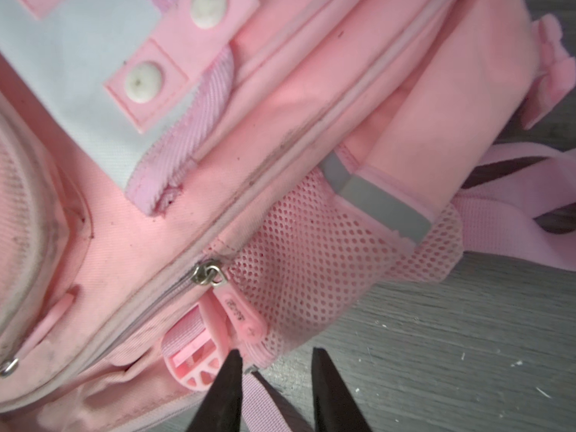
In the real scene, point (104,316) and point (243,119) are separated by 9 centimetres, point to point.
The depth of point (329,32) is 9 centimetres.
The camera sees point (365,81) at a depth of 9 centimetres.
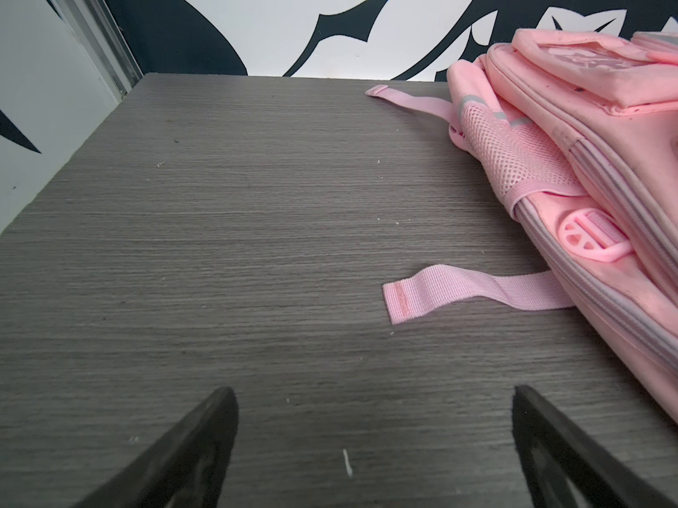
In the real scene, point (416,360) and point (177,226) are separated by 20 centimetres, point to point.
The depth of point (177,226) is 23 centimetres.
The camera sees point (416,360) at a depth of 16 centimetres.
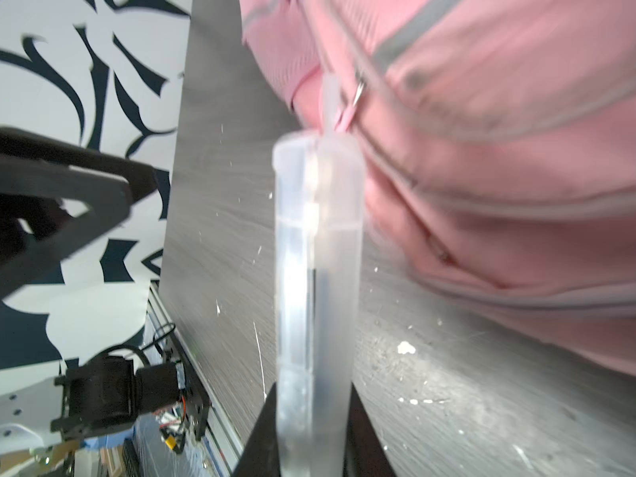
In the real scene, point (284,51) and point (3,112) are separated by 57 centimetres, point to point.
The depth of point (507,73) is 8 centimetres.
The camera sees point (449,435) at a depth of 15 centimetres.
